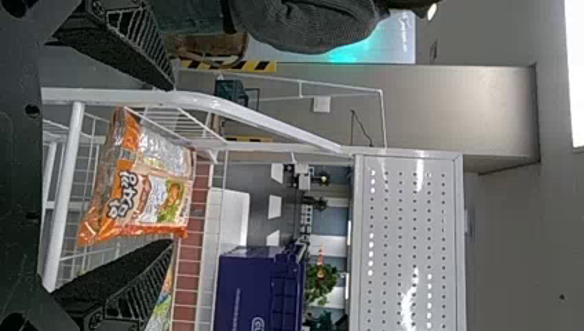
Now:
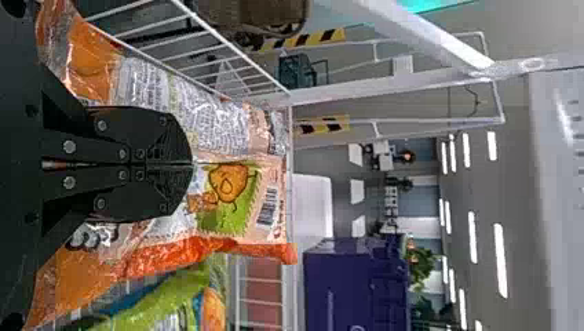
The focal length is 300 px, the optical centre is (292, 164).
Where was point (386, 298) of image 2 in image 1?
[282, 294]
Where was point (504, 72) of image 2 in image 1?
[342, 152]
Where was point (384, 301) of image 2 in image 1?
[281, 296]
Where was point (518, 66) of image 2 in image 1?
[349, 150]
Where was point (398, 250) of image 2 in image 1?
[296, 256]
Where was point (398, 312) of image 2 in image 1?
[291, 305]
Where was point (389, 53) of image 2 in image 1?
[312, 92]
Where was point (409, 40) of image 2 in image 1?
[289, 137]
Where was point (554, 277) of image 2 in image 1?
[352, 260]
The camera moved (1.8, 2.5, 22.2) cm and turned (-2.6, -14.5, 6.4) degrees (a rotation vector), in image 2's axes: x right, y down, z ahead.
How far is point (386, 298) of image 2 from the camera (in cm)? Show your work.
Match in image 1: (282, 294)
Lens distortion: small
Without the rotation = (282, 294) rotated by (2.6, 14.5, -6.4) degrees = (373, 278)
Shift in y = 278 - 298 = -20 px
Pixels from centre = 278 - 164 = 114 px
Depth = (focal length * move down - pixels from centre * move ahead) / shift = (300 * 2.5 - 114 * 22.2) / (-20) = (750 - 2530.8) / (-20) = -1780.8 / (-20) = 89.0 cm
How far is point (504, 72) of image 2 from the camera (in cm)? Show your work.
Match in image 1: (342, 152)
Lens distortion: small
Without the rotation = (342, 152) rotated by (2.6, 14.5, -6.4) degrees = (423, 126)
Shift in x = 423 - 504 = -81 px
Pixels from centre = 423 - 292 = 131 px
Depth = (focal length * move right - pixels from centre * move ahead) / shift = (300 * 1.8 - 131 * 22.2) / (-81) = (540 - 2908.2) / (-81) = -2368.2 / (-81) = 29.2 cm
